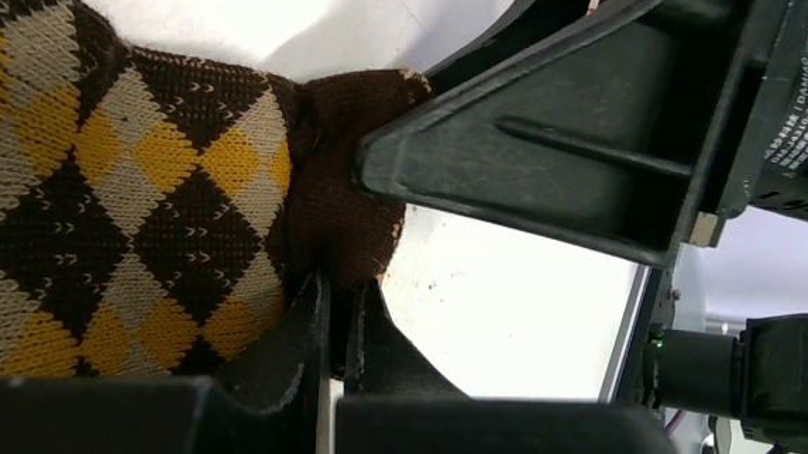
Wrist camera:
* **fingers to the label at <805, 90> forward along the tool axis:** 4.7 cm.
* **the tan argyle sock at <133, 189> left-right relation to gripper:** Left.
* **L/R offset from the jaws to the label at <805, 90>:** 12.8 cm to the right.
